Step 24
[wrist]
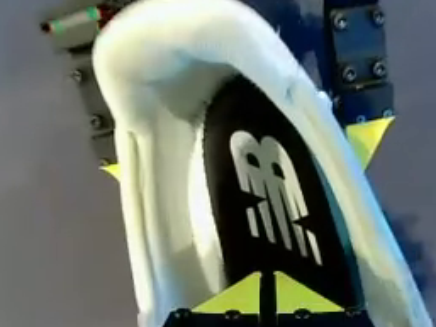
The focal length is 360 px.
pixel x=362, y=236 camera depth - 9 centimetres
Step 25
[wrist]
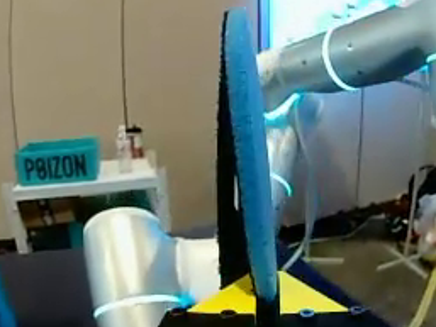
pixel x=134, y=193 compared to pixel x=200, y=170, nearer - pixel x=134, y=193
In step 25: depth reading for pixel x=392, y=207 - 260 centimetres
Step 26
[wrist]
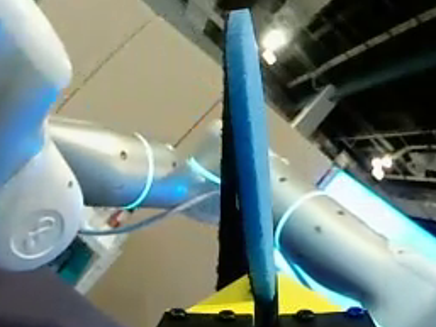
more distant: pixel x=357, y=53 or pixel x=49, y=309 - pixel x=357, y=53
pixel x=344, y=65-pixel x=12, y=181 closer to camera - pixel x=12, y=181
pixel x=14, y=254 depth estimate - 22 centimetres
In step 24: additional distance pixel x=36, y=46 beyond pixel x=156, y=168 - 12 centimetres
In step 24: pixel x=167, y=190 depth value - 11 centimetres
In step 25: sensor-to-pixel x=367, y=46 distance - 40 centimetres
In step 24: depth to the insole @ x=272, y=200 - 11 centimetres
